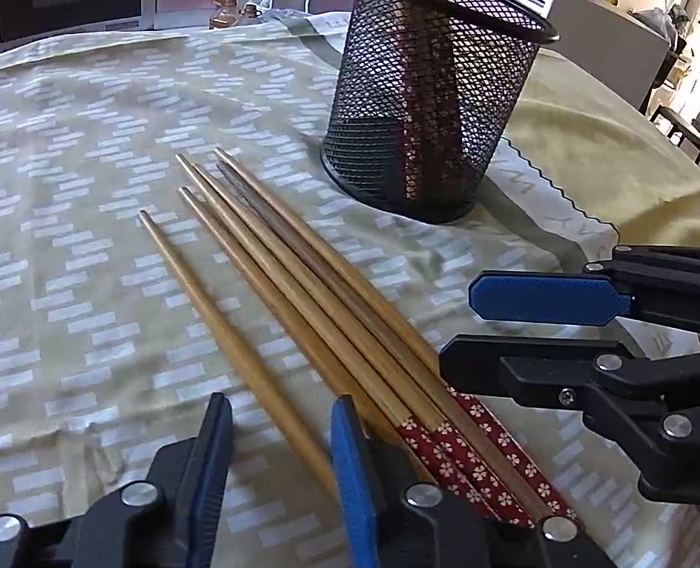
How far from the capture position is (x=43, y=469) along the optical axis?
0.098m

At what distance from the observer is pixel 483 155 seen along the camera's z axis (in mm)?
188

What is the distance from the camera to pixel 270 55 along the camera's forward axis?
0.282m

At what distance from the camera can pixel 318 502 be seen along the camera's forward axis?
11.6cm

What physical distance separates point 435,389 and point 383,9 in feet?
0.441

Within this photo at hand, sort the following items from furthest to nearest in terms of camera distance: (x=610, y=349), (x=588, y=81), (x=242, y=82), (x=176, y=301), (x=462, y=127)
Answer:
1. (x=588, y=81)
2. (x=242, y=82)
3. (x=462, y=127)
4. (x=176, y=301)
5. (x=610, y=349)

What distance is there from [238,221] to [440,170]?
0.086m

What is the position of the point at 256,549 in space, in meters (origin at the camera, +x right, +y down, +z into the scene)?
(-0.022, 0.069, 0.103)

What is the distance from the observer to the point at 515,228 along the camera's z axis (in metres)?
0.219

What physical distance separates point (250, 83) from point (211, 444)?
0.744ft

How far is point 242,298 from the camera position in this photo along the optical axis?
15.4 cm

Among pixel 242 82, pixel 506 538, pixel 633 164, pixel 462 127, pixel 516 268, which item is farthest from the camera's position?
pixel 633 164

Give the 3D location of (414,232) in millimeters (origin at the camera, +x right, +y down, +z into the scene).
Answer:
(28, -22, 194)

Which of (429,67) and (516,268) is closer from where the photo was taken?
(429,67)

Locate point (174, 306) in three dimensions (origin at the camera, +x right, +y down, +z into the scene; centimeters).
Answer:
(-5.8, 0.8, 14.4)

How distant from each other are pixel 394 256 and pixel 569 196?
0.149 meters

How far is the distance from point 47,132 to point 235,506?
201mm

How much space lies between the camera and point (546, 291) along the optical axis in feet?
0.505

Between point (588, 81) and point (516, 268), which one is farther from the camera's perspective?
point (588, 81)

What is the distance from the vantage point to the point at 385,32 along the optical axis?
0.151m

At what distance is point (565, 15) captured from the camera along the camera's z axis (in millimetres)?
668

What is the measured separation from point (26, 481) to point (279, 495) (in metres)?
0.072
